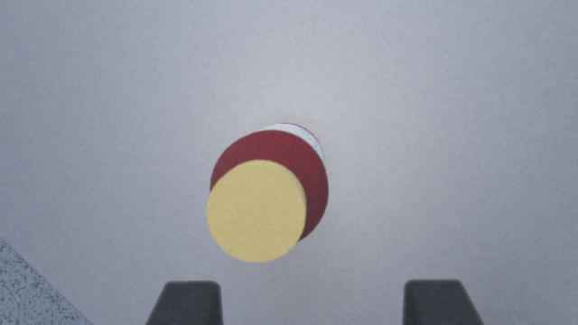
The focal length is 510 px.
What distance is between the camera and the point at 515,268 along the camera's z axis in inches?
11.39

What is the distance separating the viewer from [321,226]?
0.293m

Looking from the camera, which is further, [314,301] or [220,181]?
[314,301]

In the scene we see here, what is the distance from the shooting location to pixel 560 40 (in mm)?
274

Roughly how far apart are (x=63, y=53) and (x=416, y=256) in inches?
9.22

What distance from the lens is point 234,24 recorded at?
28.3 centimetres

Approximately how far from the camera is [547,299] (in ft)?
0.952

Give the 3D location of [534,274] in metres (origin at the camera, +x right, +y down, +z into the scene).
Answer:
(0.140, 0.064, 0.289)

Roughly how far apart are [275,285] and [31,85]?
0.603 ft

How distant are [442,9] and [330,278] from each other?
164 mm

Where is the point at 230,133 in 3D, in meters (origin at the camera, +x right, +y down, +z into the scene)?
(-0.033, -0.017, 0.290)

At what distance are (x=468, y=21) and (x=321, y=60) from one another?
0.269 ft

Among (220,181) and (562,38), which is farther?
(562,38)

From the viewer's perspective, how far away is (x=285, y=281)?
29.8 centimetres

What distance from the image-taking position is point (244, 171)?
0.151 m

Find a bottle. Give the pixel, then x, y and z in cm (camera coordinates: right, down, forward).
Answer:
(267, 192), at (-0.6, 0.9, 15.1)

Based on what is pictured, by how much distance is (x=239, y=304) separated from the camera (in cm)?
30.1
